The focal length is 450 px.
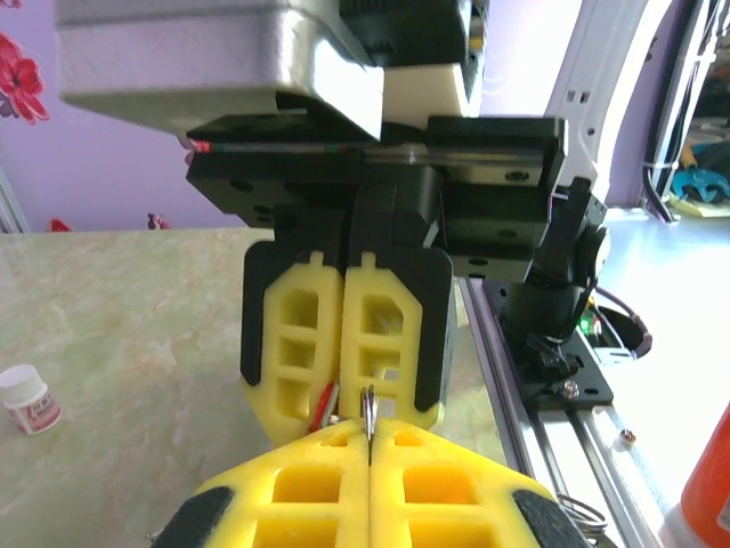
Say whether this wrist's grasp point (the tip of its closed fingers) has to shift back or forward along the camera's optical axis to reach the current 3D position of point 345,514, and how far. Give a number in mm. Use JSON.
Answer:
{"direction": "back", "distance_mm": 37}

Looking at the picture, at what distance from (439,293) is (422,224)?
0.67 inches

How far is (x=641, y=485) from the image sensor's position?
0.957ft

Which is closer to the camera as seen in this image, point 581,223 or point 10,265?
point 581,223

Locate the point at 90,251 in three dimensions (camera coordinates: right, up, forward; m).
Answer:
(-0.391, 0.031, 0.633)

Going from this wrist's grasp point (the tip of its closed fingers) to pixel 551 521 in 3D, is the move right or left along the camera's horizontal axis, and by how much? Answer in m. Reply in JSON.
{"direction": "right", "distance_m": 0.023}

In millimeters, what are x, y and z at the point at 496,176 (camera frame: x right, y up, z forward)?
(35, 25, 117)

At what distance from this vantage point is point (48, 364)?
0.425 meters

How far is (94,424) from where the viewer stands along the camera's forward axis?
1.175ft

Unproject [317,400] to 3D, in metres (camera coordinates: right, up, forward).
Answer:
(-0.012, -0.032, 0.115)

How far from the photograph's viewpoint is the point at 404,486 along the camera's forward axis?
0.216 ft

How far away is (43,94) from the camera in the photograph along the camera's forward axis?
2.140 ft

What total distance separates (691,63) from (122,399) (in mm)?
759

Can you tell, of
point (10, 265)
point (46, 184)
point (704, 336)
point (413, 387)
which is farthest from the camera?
point (46, 184)

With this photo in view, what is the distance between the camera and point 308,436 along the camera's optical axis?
3.19 inches

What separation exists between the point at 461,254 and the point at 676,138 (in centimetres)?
65.2

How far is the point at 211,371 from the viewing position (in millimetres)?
407

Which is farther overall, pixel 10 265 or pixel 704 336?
pixel 10 265

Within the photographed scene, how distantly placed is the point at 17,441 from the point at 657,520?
45.7cm

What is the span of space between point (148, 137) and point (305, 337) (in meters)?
0.681

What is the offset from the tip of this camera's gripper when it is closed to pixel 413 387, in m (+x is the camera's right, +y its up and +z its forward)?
(0.011, 0.002, 0.013)

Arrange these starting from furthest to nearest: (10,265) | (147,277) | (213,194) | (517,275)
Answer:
(10,265) > (147,277) > (517,275) > (213,194)

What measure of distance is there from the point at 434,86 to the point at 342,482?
8.2 centimetres

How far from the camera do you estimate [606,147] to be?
0.334 m

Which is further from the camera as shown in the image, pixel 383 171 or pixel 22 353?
pixel 22 353

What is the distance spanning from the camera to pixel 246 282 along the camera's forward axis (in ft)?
0.390

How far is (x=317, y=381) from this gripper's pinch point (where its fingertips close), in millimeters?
23
